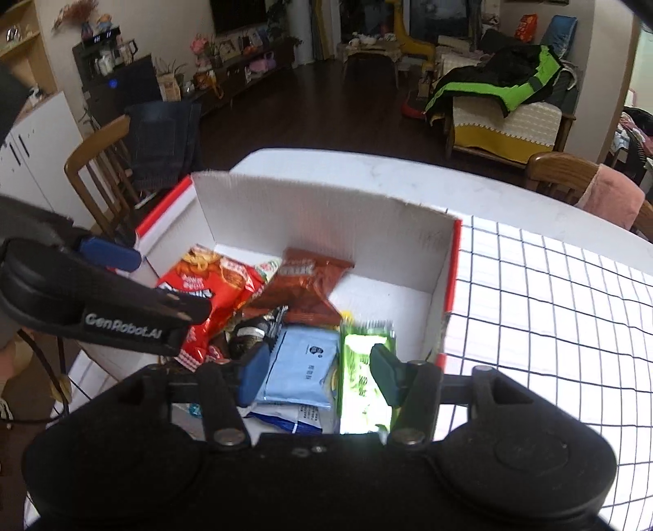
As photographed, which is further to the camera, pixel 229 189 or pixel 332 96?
pixel 332 96

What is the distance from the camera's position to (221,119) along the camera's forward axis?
2.454 metres

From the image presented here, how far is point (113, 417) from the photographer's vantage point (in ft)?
0.172

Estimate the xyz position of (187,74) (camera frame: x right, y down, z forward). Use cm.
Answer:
(-125.7, -192.7, 219.4)

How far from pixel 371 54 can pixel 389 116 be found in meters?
0.989

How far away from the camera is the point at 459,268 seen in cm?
32.4

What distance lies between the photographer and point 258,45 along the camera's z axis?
2946 mm

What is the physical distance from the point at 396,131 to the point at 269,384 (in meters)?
2.218

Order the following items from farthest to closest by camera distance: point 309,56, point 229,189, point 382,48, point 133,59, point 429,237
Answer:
point 309,56 → point 382,48 → point 133,59 → point 229,189 → point 429,237

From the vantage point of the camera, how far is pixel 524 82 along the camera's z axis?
1.104 meters

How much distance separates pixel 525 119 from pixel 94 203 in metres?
2.098

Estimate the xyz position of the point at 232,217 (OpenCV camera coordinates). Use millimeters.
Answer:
(-97, -68, 324)

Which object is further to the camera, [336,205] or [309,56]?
[309,56]

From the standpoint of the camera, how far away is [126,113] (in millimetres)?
810

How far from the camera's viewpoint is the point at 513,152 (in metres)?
1.454

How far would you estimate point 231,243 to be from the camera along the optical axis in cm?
36.0

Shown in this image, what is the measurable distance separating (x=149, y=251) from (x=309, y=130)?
2142 millimetres

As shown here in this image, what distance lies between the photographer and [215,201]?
12.39 inches

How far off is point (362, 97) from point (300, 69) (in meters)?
1.609

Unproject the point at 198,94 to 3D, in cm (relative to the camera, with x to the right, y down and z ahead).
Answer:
(-106.8, -162.5, 216.8)

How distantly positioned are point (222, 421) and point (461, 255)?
0.340m

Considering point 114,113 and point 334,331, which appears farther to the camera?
point 114,113

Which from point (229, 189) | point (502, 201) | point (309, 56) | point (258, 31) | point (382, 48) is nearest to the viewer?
point (229, 189)
